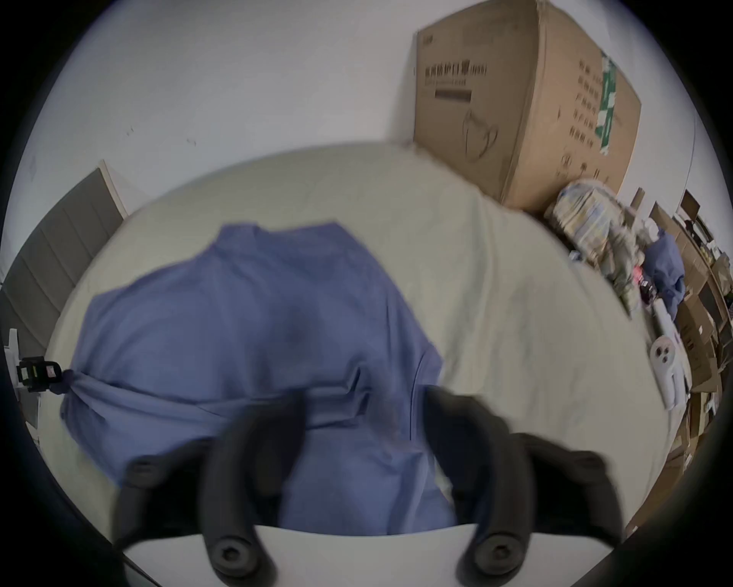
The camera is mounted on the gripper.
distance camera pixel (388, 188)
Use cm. About 39.0 centimeters from the camera.
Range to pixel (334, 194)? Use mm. Close to 376 millimeters.
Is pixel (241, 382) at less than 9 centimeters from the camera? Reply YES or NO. NO
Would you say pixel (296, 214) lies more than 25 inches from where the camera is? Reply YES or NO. NO
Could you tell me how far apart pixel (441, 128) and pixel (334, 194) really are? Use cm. ~45.2 centimeters
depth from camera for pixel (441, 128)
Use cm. Around 51.3 centimeters.
